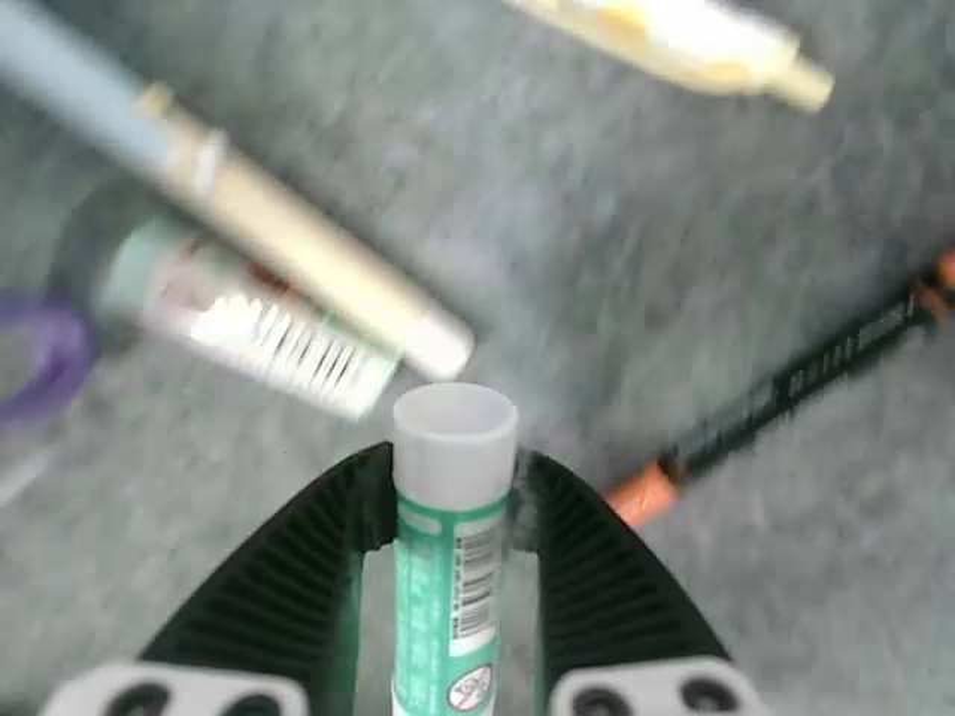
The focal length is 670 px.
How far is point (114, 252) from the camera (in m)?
0.16
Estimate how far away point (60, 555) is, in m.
0.20
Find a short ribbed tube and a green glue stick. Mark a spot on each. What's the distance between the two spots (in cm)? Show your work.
Short ribbed tube: at (245, 316), depth ≈ 15.0 cm
Green glue stick: at (452, 513), depth ≈ 11.6 cm
Difference across the image ≈ 6.0 cm
Depth difference = 15.0 - 11.6 = 3.4 cm
Straight-line distance = sqrt(difference across the image^2 + depth difference^2) = sqrt(6.0^2 + 3.4^2) = 6.9 cm
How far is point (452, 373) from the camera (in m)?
0.16
